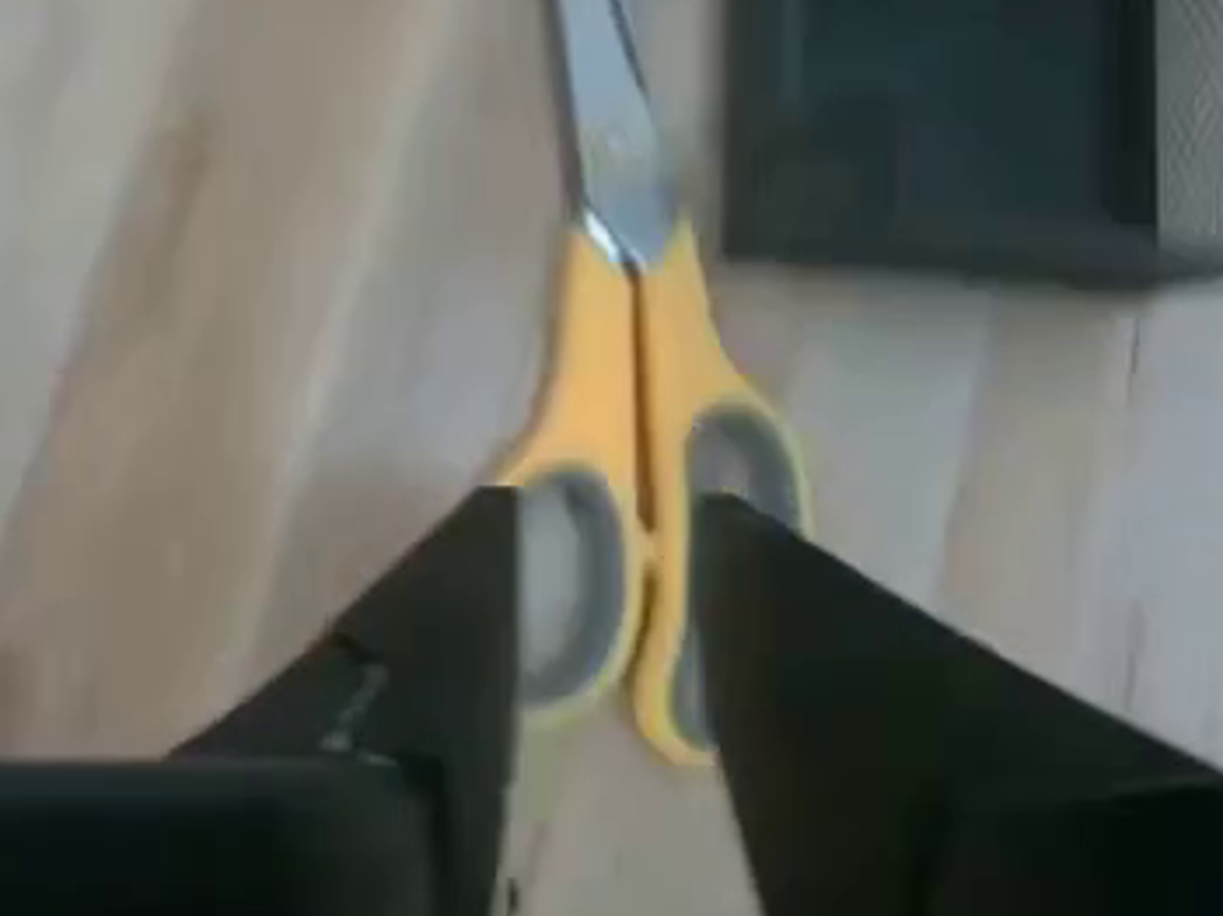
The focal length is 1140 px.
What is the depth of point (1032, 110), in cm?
25.3
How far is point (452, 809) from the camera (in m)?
0.061
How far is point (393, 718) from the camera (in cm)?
6.3
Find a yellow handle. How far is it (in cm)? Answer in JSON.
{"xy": [571, 470], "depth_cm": 21.7}
